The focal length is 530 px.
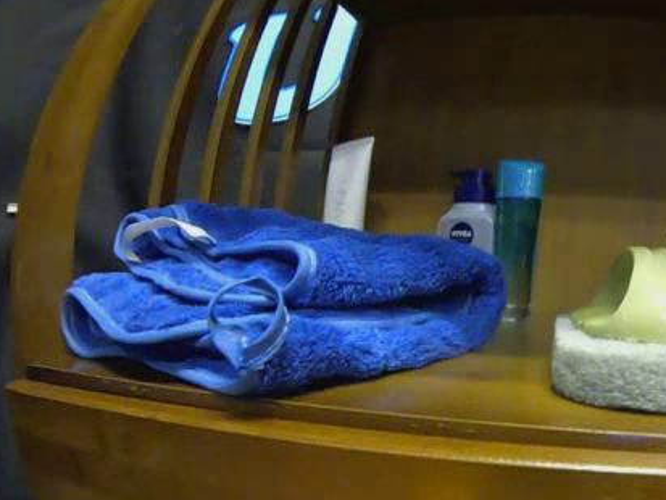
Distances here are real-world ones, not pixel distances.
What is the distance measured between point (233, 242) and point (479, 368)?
0.133 meters

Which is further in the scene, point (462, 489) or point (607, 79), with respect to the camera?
point (607, 79)

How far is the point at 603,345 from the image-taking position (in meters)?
0.144

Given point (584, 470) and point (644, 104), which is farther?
point (644, 104)

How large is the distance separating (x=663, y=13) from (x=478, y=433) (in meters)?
0.513

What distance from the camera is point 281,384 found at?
0.163m

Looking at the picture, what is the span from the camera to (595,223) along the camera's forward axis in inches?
16.84

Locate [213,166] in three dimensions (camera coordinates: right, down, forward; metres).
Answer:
(-0.091, -0.070, 0.372)

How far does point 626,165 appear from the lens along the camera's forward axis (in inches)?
16.57

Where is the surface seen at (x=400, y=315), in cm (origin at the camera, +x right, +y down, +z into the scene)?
(3.0, 3.2, 22.6)

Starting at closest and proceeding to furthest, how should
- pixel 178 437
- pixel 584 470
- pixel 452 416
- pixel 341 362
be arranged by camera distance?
1. pixel 584 470
2. pixel 452 416
3. pixel 178 437
4. pixel 341 362

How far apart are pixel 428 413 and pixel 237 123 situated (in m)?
0.331

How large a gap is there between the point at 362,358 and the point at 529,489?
3.51 inches

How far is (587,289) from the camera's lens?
0.425 metres

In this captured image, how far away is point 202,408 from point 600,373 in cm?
13.1

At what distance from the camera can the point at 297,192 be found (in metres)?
0.479

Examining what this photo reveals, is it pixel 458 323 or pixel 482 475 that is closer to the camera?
pixel 482 475

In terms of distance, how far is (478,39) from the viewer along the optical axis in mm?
507

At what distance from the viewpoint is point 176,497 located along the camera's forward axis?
15.6 centimetres

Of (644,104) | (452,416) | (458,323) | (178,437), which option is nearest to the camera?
(452,416)

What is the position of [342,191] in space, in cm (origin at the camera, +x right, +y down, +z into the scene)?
(0.5, -5.7, 45.9)

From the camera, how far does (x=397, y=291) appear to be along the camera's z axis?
0.724 feet

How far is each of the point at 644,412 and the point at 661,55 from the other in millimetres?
456
